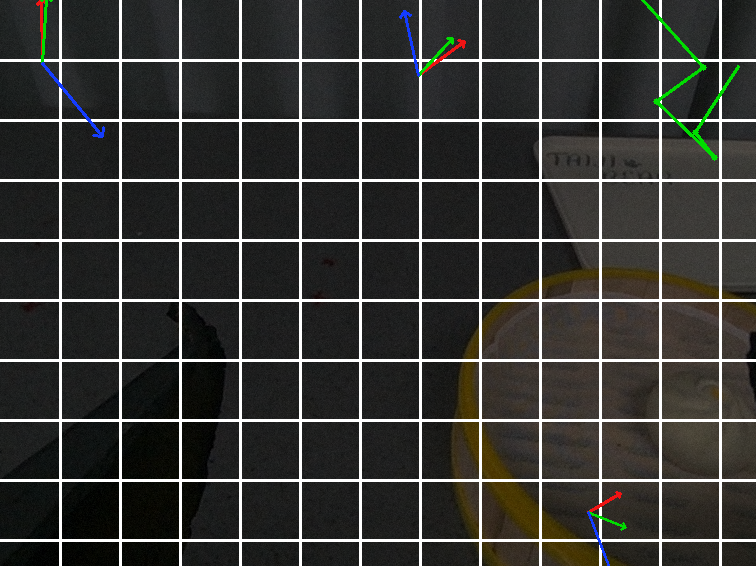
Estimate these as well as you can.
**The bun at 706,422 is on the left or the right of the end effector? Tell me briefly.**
Should be right.

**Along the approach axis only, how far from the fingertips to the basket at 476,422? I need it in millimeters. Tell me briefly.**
Still 128 mm.

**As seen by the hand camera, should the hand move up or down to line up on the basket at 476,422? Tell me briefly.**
Head down to aim at the basket at 476,422.

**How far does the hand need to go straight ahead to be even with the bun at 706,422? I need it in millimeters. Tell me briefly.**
Approximately 155 mm.

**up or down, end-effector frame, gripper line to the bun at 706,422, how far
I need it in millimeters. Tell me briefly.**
Nudge it 190 mm down.

